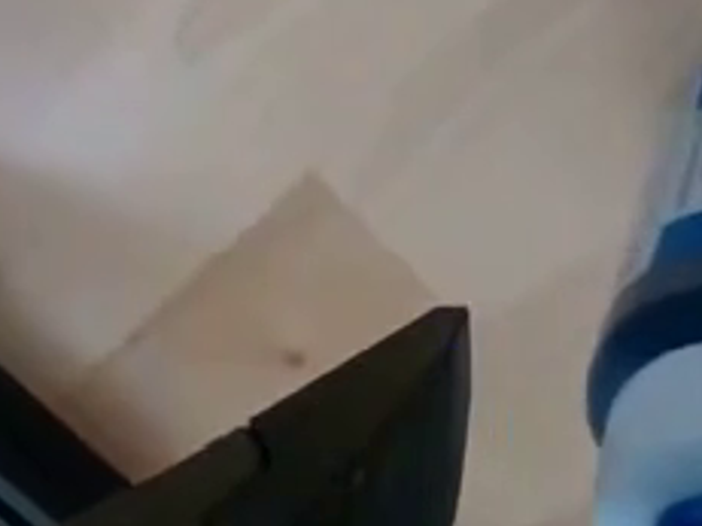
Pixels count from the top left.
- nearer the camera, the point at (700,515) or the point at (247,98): the point at (700,515)
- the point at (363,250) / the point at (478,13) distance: 6 cm
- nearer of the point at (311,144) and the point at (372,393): the point at (372,393)
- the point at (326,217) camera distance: 22 cm
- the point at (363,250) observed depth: 22 cm
